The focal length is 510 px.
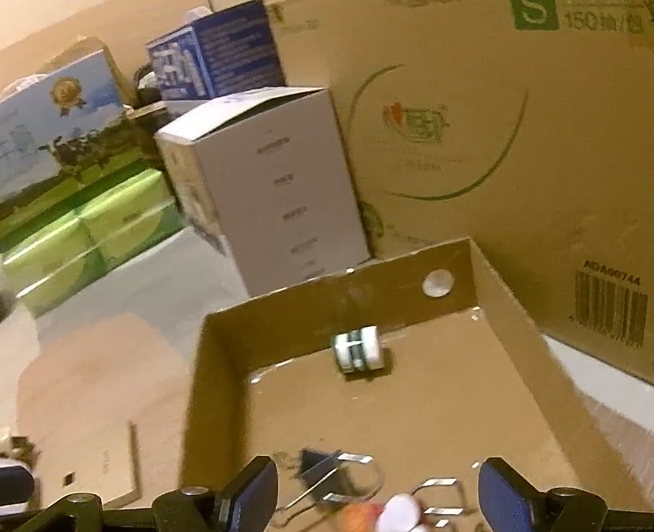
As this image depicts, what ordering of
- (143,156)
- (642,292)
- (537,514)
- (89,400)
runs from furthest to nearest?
(143,156) > (89,400) > (642,292) > (537,514)

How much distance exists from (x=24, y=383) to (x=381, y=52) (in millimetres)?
505

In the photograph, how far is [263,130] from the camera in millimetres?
425

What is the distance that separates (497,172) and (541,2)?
0.122m

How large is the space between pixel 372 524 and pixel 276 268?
0.955ft

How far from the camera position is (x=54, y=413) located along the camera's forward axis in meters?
0.448

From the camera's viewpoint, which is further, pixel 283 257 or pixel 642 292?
pixel 283 257

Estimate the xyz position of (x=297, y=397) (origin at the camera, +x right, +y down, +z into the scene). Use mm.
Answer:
(-23, 97, 374)

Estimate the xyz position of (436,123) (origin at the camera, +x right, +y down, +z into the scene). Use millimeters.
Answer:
(75, -103, 352)

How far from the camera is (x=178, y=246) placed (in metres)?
0.691

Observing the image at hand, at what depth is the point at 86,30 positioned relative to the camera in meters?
1.564

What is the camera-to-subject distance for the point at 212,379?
1.156ft

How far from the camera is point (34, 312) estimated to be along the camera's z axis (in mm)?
644

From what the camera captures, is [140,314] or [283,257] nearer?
[283,257]

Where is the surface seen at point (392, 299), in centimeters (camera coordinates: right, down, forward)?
(5.0, 2.5, 39.8)

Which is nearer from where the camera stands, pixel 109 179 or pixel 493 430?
pixel 493 430

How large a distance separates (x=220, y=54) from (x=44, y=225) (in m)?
0.377

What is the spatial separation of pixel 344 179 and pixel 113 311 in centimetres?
32.3

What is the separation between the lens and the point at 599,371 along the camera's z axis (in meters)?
0.314

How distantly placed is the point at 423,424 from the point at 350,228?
0.232m

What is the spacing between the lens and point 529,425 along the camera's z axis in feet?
0.956

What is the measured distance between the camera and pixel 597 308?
305mm

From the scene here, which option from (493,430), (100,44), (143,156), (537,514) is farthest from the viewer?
(100,44)
